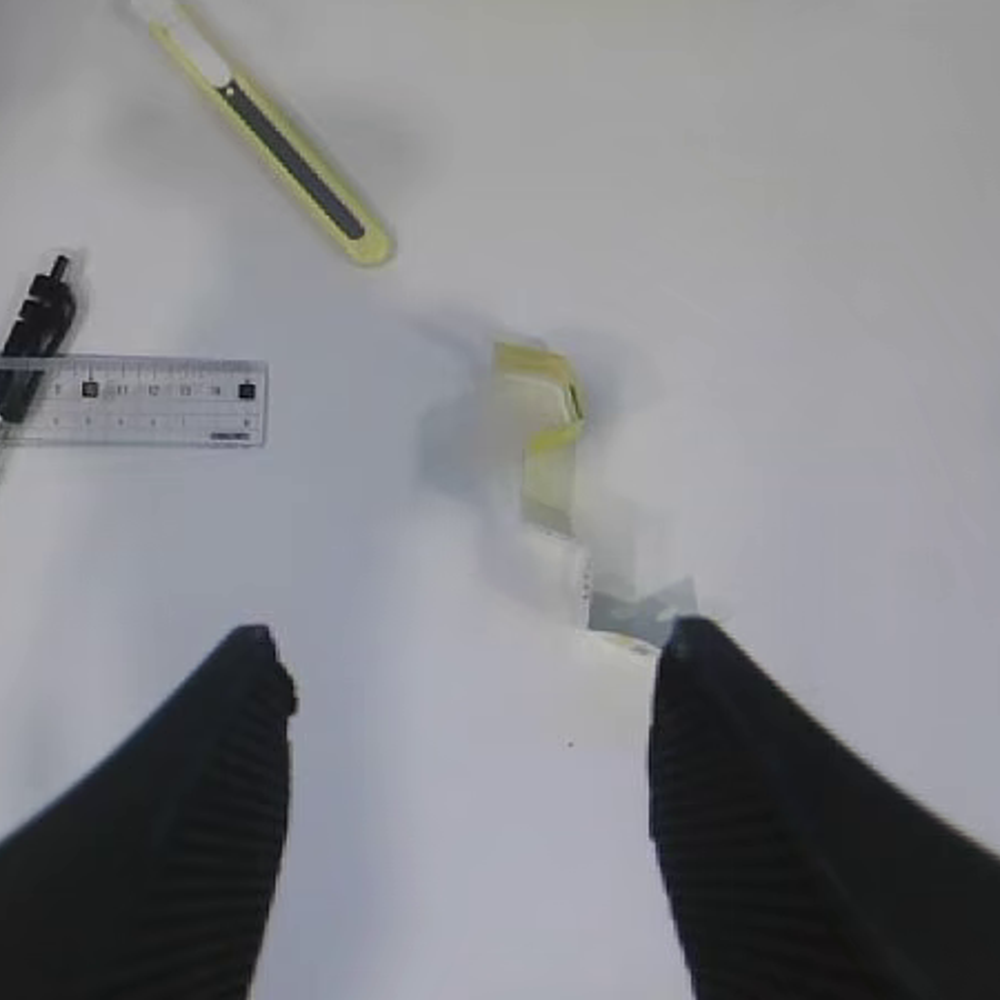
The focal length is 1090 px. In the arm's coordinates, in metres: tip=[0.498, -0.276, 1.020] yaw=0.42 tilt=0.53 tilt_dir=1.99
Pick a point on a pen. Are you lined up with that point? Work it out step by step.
Pen: pixel (47, 316)
Going straight down, the gripper lands at: (448, 580)
Offset right in the picture: about -0.132 m
Offset up in the picture: about 0.087 m
Picture right, in the arm's axes = (cos(yaw), sin(yaw)) = (cos(0.42), sin(0.42)) = (0.913, 0.408)
Picture up, in the arm's axes = (-sin(yaw), cos(yaw)) = (-0.408, 0.913)
Move = offset right * picture right + offset up * picture up = -0.132 * (0.913, 0.408) + 0.087 * (-0.408, 0.913) = (-0.156, 0.026) m
New position = tip + move = (0.498, -0.276) + (-0.156, 0.026) = (0.342, -0.250) m
Length of the move = sqrt((-0.156)^2 + 0.026^2) = 0.158 m
Lined up (within 0.02 m)? 0.158 >= 0.02, so no
